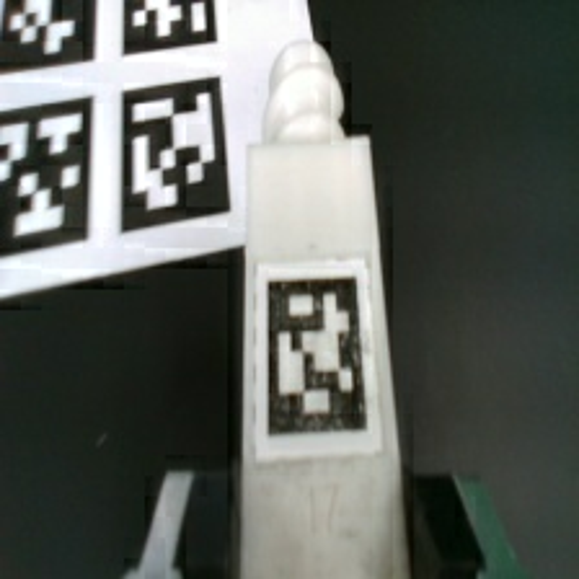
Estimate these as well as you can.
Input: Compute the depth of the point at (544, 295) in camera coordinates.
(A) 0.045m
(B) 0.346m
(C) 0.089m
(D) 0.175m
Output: D
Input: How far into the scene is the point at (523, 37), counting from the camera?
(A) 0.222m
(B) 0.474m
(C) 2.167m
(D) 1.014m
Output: A
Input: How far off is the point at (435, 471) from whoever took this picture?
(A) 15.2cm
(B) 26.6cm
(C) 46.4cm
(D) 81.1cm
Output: A
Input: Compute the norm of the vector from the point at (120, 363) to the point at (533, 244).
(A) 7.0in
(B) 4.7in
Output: A
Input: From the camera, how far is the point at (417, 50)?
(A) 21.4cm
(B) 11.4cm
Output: A
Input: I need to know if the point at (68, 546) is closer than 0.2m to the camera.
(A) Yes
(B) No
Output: A
